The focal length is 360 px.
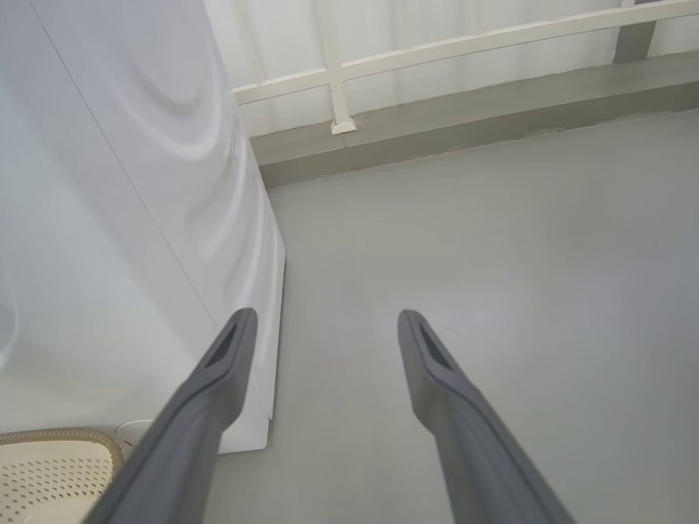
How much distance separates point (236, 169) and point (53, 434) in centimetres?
41.8

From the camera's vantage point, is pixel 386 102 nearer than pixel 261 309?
No

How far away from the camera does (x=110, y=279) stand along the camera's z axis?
243 millimetres

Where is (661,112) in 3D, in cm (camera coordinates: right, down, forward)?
(84.8, -40.7, 104.3)

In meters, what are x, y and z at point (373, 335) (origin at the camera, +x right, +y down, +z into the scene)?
(0.037, 0.124, 0.595)

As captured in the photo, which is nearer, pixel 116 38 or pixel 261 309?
pixel 116 38

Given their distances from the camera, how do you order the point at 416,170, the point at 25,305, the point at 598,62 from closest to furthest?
1. the point at 25,305
2. the point at 416,170
3. the point at 598,62

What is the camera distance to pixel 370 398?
503mm

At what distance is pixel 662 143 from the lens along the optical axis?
922 mm

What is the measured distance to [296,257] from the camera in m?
0.796

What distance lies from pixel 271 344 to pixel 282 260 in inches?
9.58

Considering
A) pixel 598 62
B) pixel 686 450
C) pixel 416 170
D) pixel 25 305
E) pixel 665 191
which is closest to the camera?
pixel 25 305

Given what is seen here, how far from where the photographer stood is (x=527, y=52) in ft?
3.878

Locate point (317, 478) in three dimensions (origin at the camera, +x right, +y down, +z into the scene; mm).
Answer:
(-41, 273, 424)

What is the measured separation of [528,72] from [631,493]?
4.017ft

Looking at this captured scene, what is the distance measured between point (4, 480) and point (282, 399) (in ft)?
1.256

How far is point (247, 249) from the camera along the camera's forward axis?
512mm

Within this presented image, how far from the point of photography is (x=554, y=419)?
1.467ft

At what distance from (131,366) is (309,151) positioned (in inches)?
34.19

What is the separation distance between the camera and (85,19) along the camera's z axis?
234 millimetres

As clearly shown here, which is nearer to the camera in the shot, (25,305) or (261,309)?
(25,305)

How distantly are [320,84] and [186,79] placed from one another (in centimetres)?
72.5

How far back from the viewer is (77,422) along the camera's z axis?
0.361 metres
